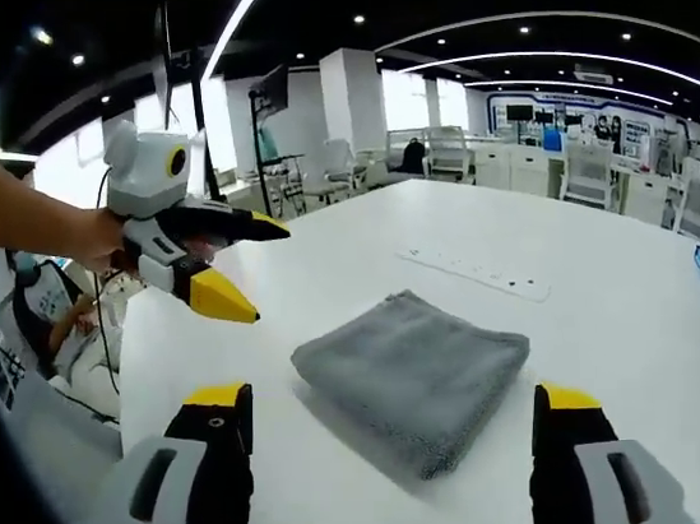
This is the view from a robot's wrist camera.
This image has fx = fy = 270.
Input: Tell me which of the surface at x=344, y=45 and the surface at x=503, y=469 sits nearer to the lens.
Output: the surface at x=503, y=469
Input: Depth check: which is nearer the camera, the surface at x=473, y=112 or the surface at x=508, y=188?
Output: the surface at x=508, y=188
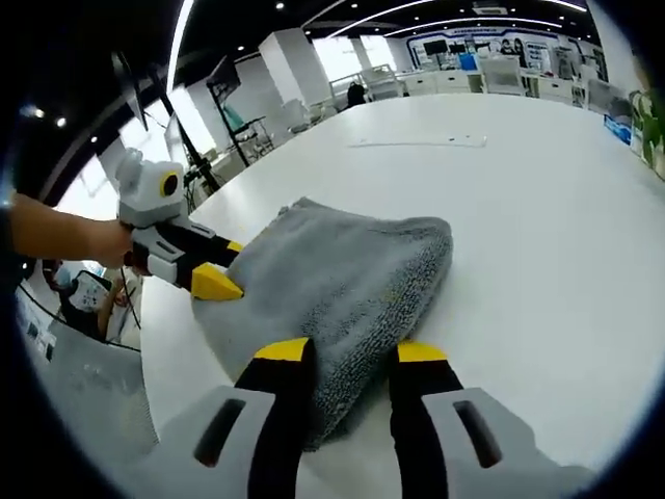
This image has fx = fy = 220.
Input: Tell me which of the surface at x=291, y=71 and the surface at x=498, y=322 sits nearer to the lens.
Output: the surface at x=498, y=322
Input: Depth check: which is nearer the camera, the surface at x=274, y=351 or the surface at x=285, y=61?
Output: the surface at x=274, y=351
